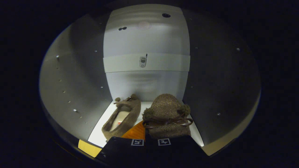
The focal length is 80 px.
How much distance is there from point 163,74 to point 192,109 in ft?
0.587

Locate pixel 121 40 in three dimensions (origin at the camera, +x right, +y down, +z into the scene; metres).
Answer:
(-0.110, -0.196, 0.216)

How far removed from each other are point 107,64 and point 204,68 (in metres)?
0.333

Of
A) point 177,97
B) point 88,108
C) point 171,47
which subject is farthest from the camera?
point 177,97

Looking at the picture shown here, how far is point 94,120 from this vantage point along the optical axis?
7.24 inches

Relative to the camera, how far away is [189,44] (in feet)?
0.706

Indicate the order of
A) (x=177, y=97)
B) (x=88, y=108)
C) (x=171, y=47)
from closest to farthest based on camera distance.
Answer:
(x=88, y=108) < (x=171, y=47) < (x=177, y=97)

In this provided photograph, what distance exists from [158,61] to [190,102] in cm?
20.6

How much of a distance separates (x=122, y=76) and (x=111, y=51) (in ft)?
0.418

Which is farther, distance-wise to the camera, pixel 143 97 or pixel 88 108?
pixel 143 97

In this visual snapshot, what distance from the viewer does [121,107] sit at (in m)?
0.233

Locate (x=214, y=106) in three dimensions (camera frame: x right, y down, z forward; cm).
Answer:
(14.3, 5.1, 12.4)

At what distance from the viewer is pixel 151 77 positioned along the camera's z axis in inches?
11.29

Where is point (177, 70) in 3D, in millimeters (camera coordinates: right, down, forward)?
(97, -71, 269)

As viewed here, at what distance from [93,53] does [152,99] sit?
0.325 m

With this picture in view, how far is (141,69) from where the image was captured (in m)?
0.272

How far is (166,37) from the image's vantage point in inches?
8.33

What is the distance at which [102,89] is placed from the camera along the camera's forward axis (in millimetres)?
263

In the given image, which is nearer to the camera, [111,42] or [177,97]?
[111,42]

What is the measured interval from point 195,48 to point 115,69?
30.1 centimetres

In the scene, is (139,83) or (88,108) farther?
(139,83)

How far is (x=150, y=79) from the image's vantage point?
291 mm

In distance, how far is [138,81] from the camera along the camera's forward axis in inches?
11.71
